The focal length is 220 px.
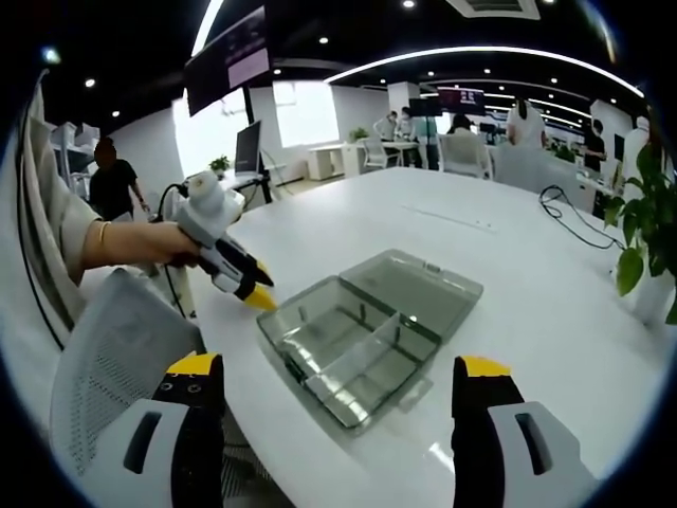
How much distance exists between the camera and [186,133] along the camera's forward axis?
3.201m

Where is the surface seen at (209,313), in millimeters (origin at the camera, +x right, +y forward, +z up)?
(-209, 311, -89)

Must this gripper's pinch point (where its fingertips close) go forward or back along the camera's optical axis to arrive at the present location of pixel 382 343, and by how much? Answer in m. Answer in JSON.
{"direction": "forward", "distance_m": 0.089}

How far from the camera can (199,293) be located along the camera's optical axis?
36.2 cm

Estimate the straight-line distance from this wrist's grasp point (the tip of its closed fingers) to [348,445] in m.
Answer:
0.099

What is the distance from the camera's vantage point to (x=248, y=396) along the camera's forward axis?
0.191m

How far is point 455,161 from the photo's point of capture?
1774 mm

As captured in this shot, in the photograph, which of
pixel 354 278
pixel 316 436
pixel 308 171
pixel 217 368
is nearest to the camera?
pixel 217 368

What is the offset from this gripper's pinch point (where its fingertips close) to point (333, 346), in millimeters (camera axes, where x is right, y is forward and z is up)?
(-10, 116, -38)

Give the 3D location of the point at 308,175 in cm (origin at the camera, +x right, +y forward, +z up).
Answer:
(-73.1, 501.2, 197.7)

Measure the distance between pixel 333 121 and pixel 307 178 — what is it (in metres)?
1.699

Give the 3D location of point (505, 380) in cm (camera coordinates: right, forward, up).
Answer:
(9.9, 9.1, -7.3)

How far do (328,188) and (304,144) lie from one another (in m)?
4.581

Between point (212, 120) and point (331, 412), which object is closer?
point (331, 412)

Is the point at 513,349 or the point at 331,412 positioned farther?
the point at 513,349

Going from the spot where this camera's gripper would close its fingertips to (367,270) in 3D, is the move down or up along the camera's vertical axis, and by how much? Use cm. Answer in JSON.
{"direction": "up", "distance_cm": 4.5}

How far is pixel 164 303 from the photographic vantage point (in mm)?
249

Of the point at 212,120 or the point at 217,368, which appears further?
the point at 212,120

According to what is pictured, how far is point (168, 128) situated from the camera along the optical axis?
2.936m

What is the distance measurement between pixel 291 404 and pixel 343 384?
56 mm

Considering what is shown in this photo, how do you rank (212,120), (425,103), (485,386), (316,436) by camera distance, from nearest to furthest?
(485,386), (316,436), (425,103), (212,120)

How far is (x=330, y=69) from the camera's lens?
157.17 inches

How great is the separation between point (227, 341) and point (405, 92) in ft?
19.883

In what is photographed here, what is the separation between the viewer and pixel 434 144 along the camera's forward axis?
3.221 meters

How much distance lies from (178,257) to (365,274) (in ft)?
0.838

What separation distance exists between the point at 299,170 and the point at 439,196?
4.756 meters

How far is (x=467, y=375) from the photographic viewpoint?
108 mm
